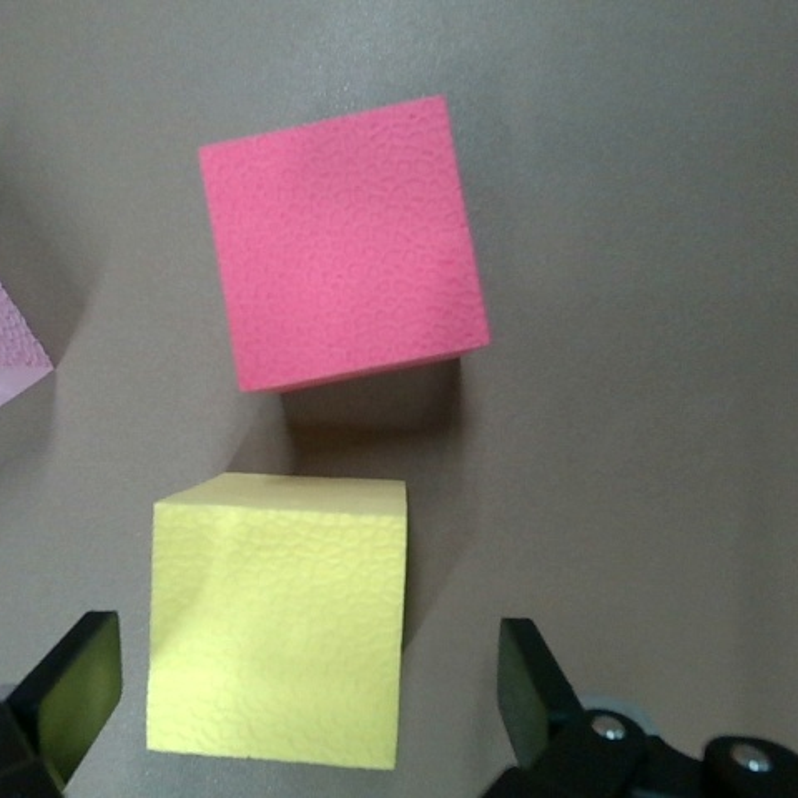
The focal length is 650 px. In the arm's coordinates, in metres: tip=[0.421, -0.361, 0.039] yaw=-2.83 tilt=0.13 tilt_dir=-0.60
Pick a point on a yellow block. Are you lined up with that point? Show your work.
Yellow block: pixel (280, 617)
Where the gripper would land: (310, 649)
Gap right in the picture ≈ -0.004 m
Gap up in the picture ≈ 0.014 m
Picture right, in the arm's axes = (cos(yaw), sin(yaw)) = (cos(-2.83), sin(-2.83)) = (-0.952, -0.307)
Picture up, in the arm's axes = (-sin(yaw), cos(yaw)) = (0.307, -0.952)
Move = gap right × picture right + gap up × picture up = -0.004 × (-0.952, -0.307) + 0.014 × (0.307, -0.952) = (0.008, -0.012) m
Goal = tip + move = (0.421, -0.361) + (0.008, -0.012) = (0.429, -0.373) m
Length of the move = √(0.008² + (-0.012)²) = 0.014 m
Lined up (within 0.02 m)? 0.014 < 0.02, so yes
